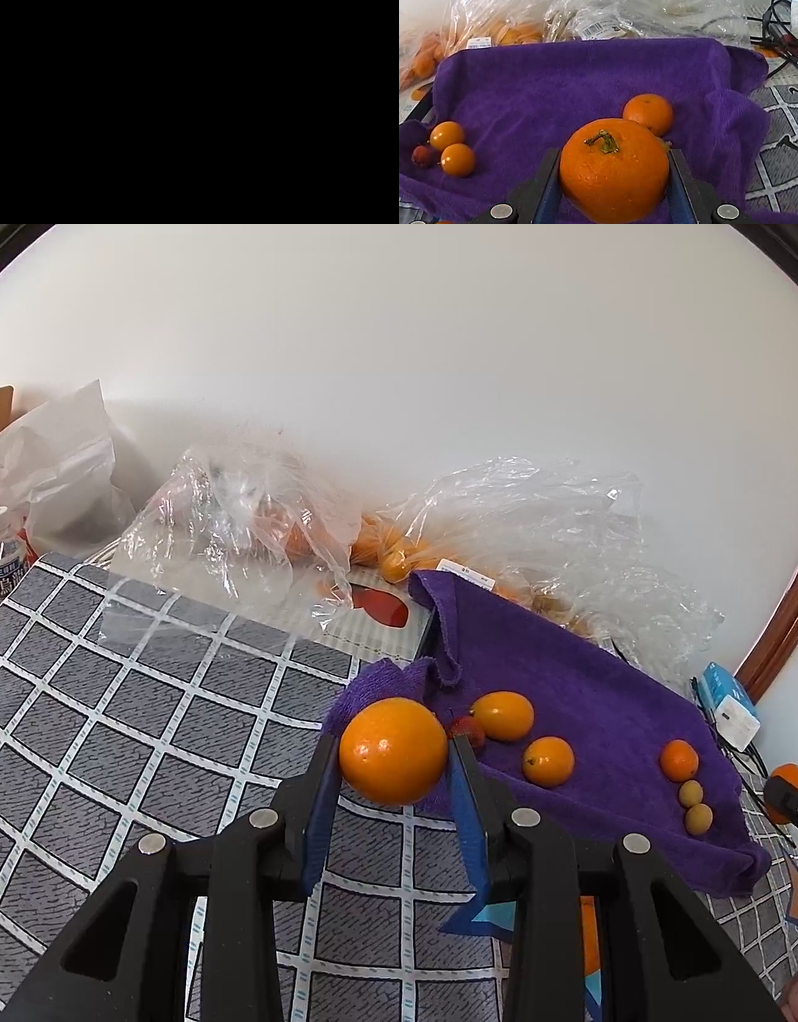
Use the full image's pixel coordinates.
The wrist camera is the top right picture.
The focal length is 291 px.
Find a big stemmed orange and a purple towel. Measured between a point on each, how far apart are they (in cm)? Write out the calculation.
Big stemmed orange: pixel (614, 176), depth ≈ 9.0 cm
Purple towel: pixel (562, 87), depth ≈ 31.4 cm
Difference across the image ≈ 6.2 cm
Depth difference = 31.4 − 9.0 = 22.4 cm
Distance = √(difference across the image² + depth difference²) = √(6.2² + 22.4²) = 23.2 cm
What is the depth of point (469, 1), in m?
0.394
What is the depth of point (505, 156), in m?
0.246
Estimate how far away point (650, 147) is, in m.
0.099
